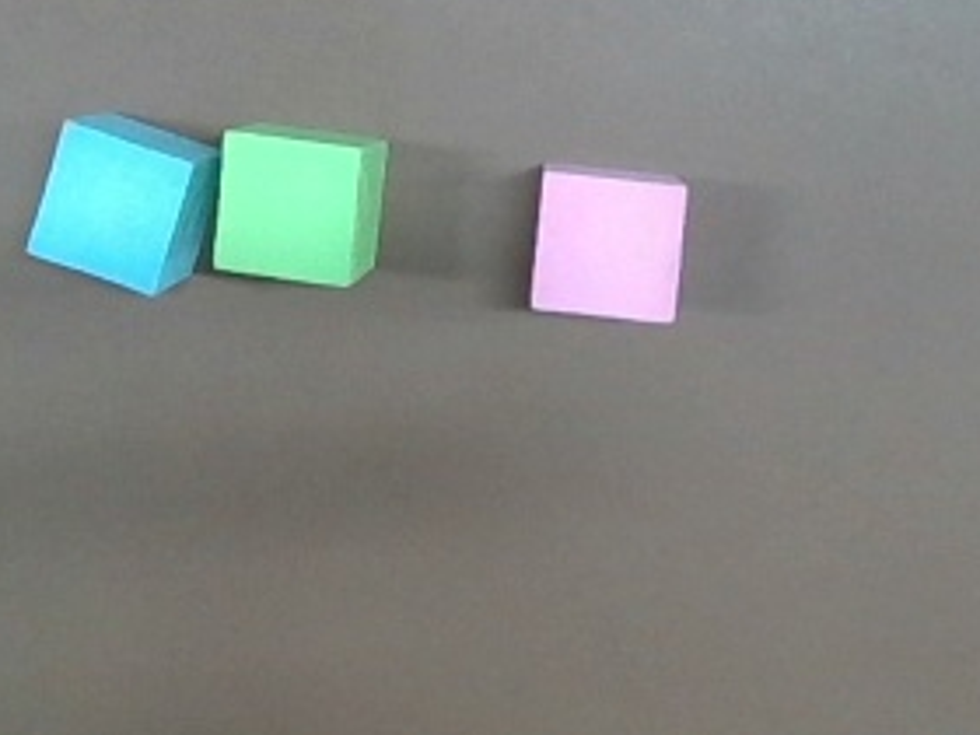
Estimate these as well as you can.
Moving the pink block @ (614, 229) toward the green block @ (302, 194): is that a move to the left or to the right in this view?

left

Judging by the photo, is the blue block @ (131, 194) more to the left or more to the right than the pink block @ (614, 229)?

left

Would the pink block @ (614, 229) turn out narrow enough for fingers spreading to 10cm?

Yes

